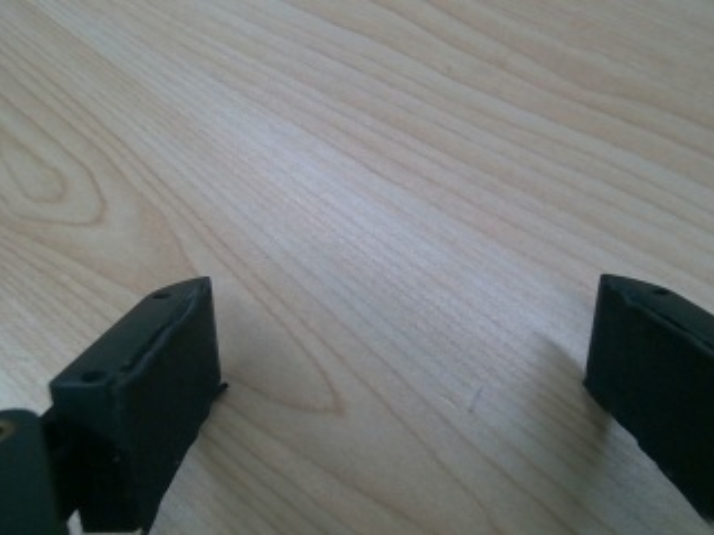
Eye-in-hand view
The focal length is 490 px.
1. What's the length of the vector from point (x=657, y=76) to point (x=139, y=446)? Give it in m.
Approx. 0.184 metres.
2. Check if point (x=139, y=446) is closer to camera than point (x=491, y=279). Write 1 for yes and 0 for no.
1
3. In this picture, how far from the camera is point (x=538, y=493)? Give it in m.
Approx. 0.102 metres.
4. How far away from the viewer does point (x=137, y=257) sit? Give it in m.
Approx. 0.127 metres.
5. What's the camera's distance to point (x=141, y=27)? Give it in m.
Approx. 0.165 metres.
